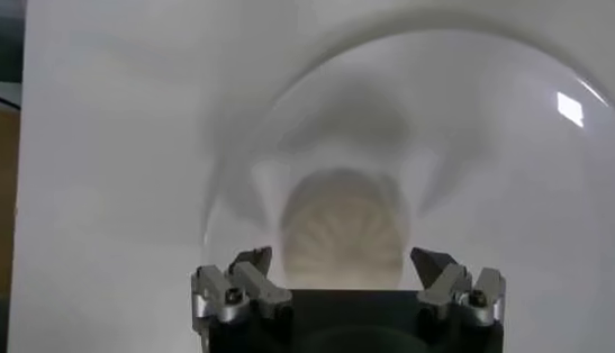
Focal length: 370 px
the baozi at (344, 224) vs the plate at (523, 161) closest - the baozi
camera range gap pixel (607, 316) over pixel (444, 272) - 9.5 centimetres
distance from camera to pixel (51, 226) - 25.2 centimetres
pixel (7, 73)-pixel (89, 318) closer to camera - pixel (89, 318)
